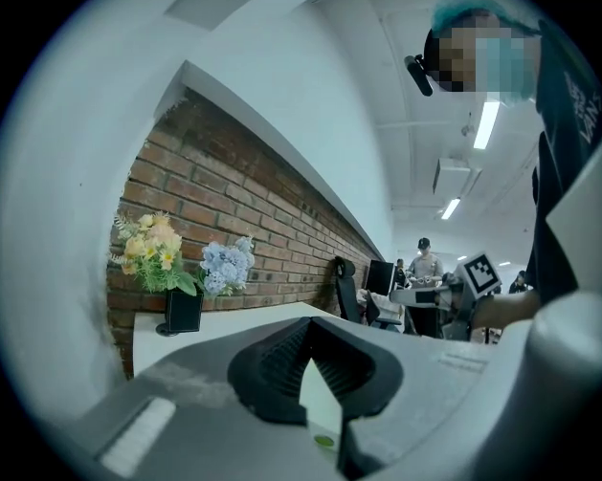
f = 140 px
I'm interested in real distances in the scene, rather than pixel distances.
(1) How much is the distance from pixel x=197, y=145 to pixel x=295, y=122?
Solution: 36cm
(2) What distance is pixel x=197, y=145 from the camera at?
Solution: 35cm
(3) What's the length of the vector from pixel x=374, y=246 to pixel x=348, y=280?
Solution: 106cm
